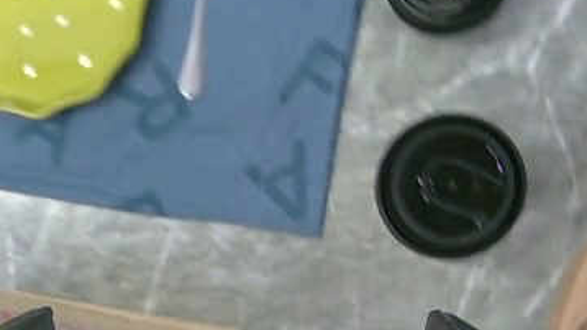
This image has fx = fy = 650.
### How far forward is the blue cloth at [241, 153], measured from the fingertips along where the gripper points in centimetres? Digits only.
30

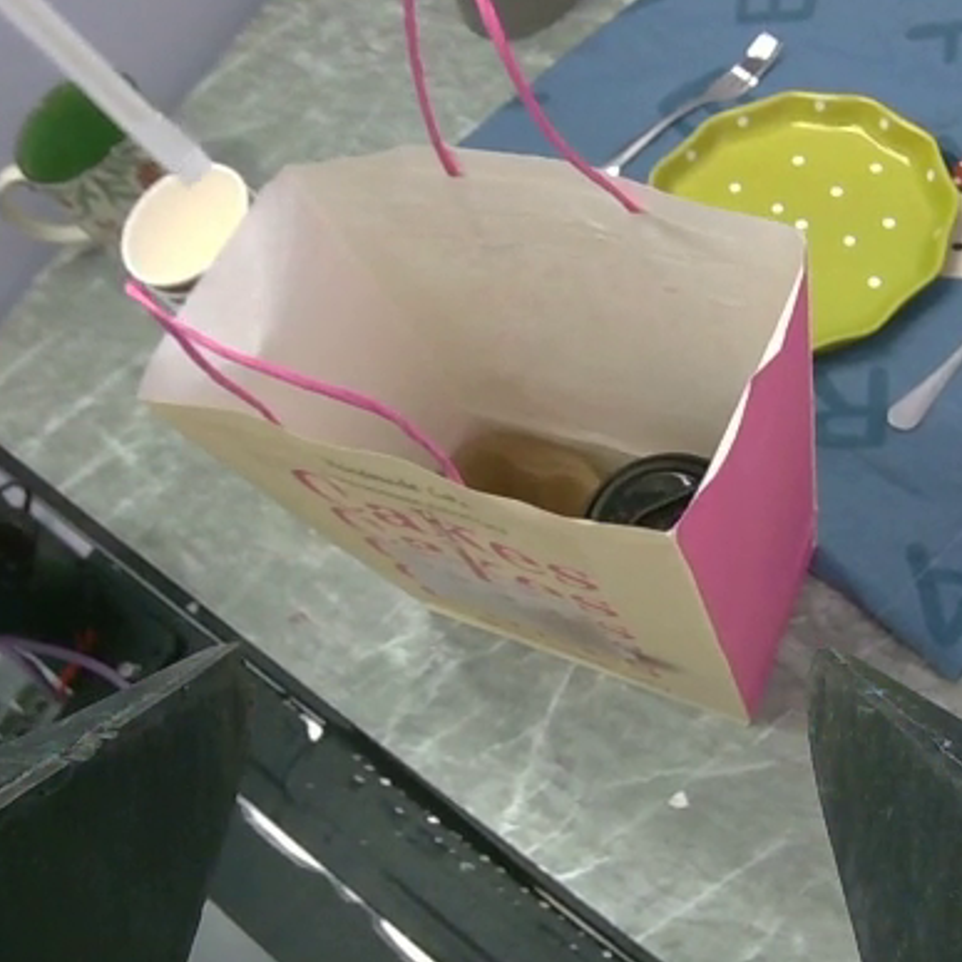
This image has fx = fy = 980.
### How far forward is the bag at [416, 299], measured from the fingertips along where the gripper points in centimetres? Digits only.
30

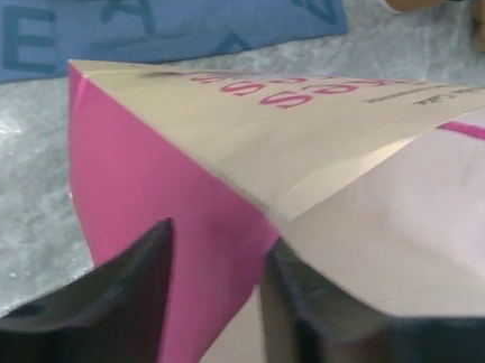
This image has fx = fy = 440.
### How far forward is the bag at [429, 221], measured from the fingertips along where the gripper points in centimetres? Digits only.
8

